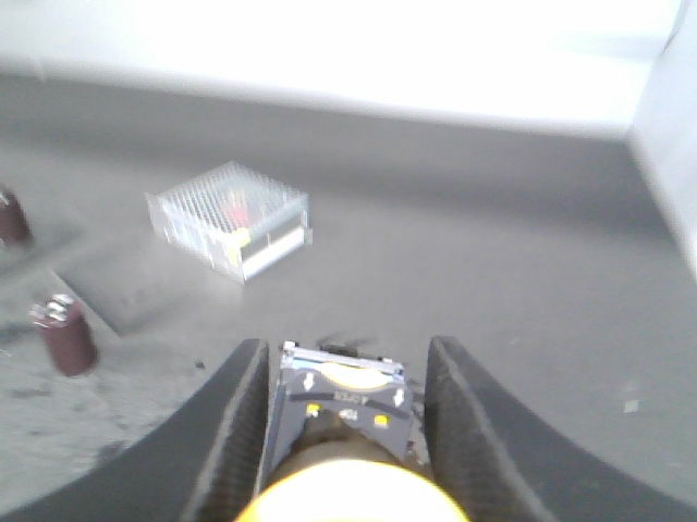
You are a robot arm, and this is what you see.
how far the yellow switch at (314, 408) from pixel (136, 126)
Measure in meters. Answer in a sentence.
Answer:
As the crow flies, the yellow switch at (314, 408) to pixel (136, 126) is 0.777 m.
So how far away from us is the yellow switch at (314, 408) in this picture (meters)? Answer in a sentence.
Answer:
The estimated depth of the yellow switch at (314, 408) from the camera is 0.111 m.
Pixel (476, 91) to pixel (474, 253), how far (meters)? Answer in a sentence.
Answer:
The real-world distance between pixel (476, 91) and pixel (474, 253) is approximately 0.375 m.
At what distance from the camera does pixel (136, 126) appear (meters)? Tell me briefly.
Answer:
From the lens, pixel (136, 126) is about 0.797 m away.
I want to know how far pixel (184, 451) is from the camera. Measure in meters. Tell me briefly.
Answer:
The range from the camera to pixel (184, 451) is 0.075 m.
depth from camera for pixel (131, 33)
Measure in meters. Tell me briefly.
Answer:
Pixel (131, 33) appears at a camera distance of 0.898 m.
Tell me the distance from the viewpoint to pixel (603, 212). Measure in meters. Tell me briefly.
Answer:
The picture puts pixel (603, 212) at a depth of 0.623 m.
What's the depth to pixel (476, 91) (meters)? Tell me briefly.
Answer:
The camera depth at pixel (476, 91) is 0.819 m.
